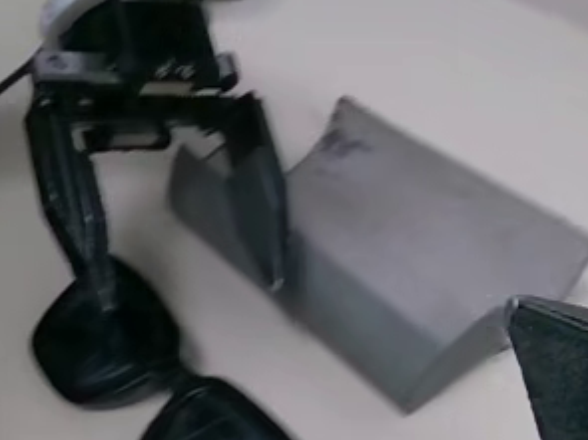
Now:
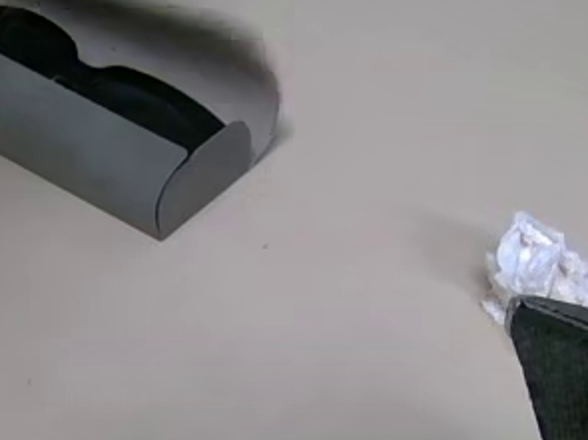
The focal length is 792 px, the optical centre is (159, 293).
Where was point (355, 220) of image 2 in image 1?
out of view
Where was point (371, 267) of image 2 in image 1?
out of view
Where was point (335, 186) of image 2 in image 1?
hidden
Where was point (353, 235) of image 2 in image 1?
out of view
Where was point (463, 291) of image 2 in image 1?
out of view
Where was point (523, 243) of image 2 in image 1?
out of view
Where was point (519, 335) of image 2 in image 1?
on the gripper
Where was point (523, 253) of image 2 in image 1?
out of view
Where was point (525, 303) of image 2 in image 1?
on the gripper
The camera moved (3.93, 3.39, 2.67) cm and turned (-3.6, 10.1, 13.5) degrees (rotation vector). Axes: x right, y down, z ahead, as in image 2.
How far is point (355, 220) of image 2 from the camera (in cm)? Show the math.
In image 1: out of view, so can't triangulate
Estimated depth ≈ 28.0 cm
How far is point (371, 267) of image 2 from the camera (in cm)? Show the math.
In image 1: out of view, so can't triangulate
Estimated depth ≈ 26.1 cm
